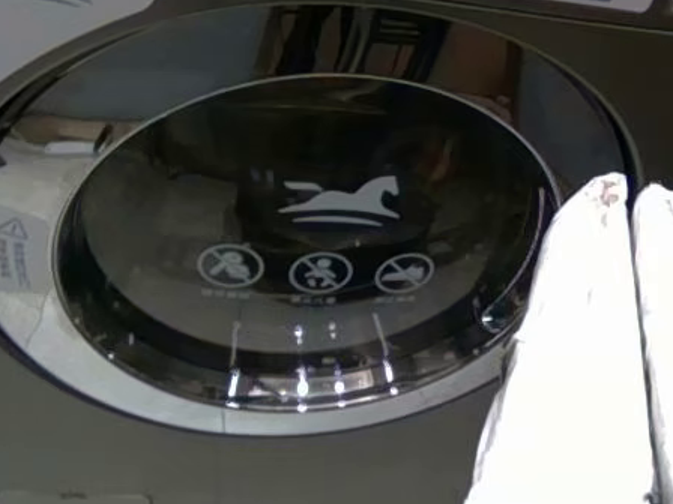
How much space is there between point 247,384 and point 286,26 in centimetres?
42.8

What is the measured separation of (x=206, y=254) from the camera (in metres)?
0.84

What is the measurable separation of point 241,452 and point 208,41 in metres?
0.54

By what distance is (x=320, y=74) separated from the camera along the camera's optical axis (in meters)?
0.69

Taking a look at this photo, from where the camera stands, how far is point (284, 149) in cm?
75.5

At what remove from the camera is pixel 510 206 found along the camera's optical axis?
2.710 ft

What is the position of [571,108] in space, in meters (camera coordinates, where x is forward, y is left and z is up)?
(0.726, -0.176, 0.109)

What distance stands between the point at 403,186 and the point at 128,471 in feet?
1.59

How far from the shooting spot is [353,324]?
3.050 feet

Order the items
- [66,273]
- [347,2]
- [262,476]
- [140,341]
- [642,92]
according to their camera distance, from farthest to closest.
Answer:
1. [262,476]
2. [140,341]
3. [66,273]
4. [642,92]
5. [347,2]

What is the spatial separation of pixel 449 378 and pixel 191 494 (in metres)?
0.34

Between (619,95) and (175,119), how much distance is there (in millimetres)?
318

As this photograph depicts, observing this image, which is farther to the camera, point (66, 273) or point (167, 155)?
point (66, 273)

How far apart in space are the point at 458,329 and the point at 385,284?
0.367 feet

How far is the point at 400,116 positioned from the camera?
0.73 metres

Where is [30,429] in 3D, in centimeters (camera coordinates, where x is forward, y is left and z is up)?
(101.2, 28.4, -17.1)

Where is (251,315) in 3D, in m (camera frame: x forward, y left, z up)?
(0.902, 0.071, -0.056)

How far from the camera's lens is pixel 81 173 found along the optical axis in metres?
0.75

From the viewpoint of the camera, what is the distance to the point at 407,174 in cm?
78.6

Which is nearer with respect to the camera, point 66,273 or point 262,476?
point 66,273

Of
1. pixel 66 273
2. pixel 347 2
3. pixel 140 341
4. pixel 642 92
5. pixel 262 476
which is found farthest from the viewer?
pixel 262 476

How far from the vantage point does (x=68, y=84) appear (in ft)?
2.23

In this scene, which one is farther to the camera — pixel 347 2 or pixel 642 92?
pixel 642 92
